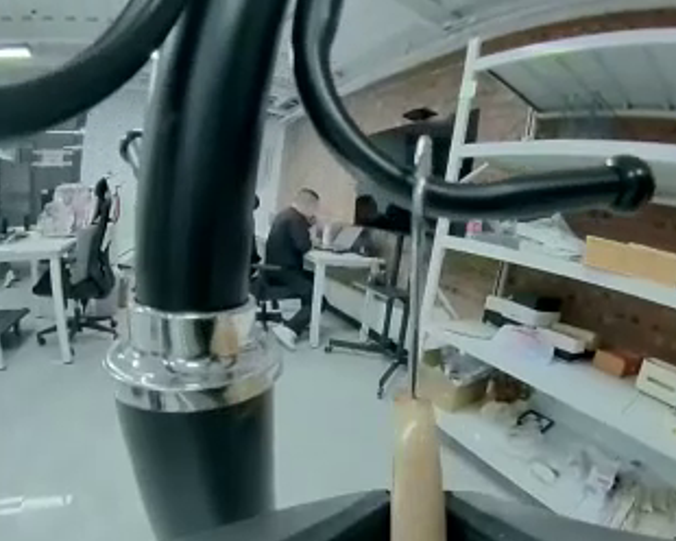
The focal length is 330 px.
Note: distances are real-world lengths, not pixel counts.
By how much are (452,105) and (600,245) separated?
192.1cm

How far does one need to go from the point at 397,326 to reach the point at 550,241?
4.910ft

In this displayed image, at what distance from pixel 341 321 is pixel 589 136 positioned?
265.5cm

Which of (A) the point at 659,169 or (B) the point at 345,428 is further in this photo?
(B) the point at 345,428

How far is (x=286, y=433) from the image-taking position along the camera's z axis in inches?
60.51

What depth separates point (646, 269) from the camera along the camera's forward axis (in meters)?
0.732

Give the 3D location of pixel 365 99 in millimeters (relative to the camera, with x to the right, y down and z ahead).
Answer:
(243, -1831, 3426)

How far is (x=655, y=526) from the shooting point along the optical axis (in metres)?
0.648

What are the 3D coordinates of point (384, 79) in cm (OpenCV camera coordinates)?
(40.7, -192.1, 315.2)

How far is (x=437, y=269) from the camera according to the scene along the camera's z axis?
1.527m

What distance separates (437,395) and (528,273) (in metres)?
0.900

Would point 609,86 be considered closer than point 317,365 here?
Yes

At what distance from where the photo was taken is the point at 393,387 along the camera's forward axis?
204.5cm

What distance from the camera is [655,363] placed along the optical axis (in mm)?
869

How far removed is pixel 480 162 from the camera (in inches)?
60.70

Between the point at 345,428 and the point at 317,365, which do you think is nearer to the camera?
the point at 345,428

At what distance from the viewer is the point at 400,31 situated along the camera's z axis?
2757mm
